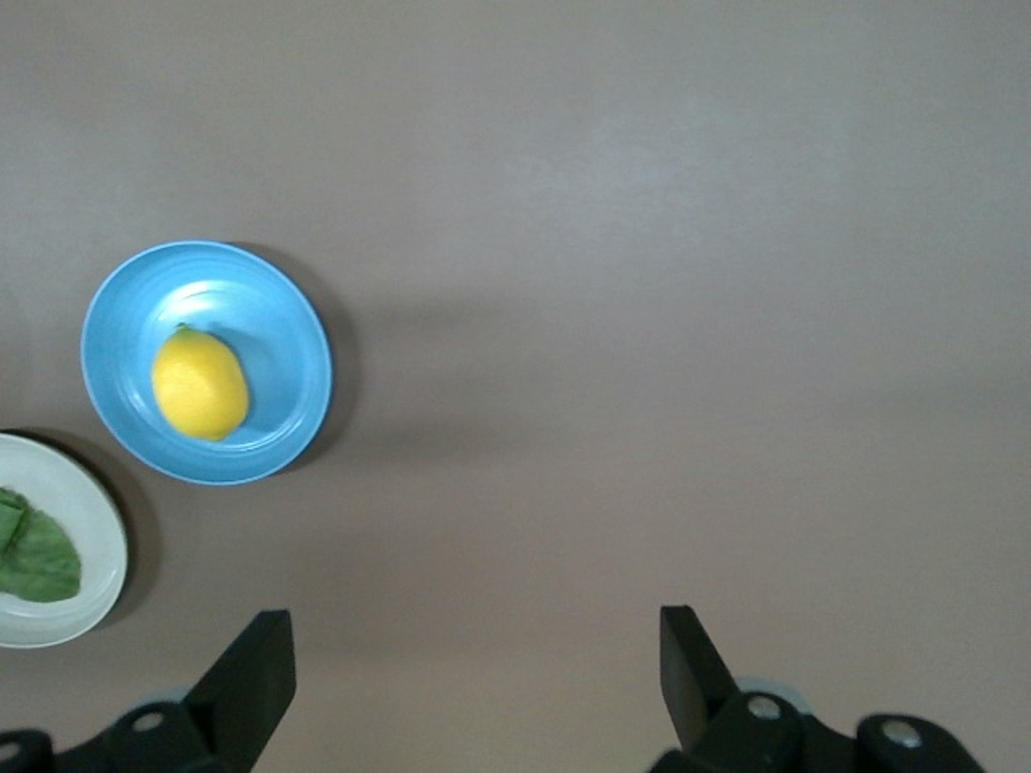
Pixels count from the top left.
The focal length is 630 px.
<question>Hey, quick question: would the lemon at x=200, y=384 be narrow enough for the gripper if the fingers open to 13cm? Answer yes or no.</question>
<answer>yes</answer>
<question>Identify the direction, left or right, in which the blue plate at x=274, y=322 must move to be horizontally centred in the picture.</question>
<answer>right</answer>
